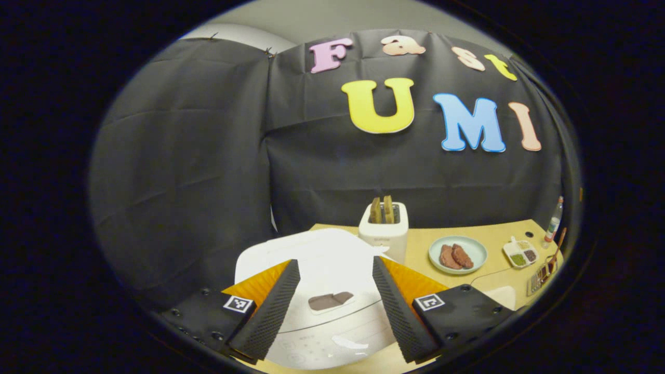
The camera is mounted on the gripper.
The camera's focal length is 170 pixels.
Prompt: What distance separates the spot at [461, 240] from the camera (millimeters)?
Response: It's 468 millimeters away.

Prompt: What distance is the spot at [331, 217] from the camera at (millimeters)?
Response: 893 millimeters or so.

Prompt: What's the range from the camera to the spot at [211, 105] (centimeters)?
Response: Around 58.9 centimeters.

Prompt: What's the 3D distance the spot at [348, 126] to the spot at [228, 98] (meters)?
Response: Approximately 0.722 meters.

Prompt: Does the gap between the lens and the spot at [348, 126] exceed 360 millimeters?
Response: Yes.

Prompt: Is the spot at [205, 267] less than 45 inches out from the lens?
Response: Yes.

